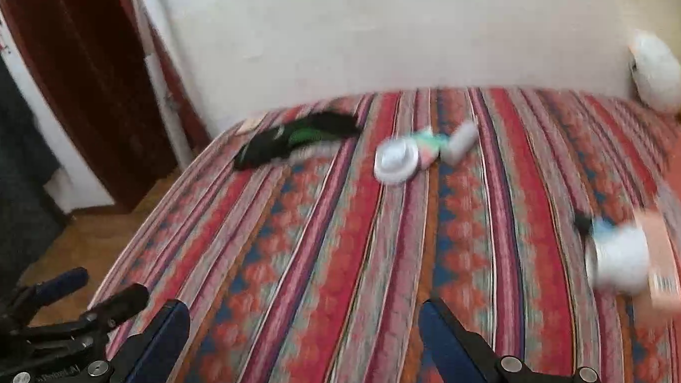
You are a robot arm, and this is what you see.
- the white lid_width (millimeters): 55
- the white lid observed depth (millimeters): 414
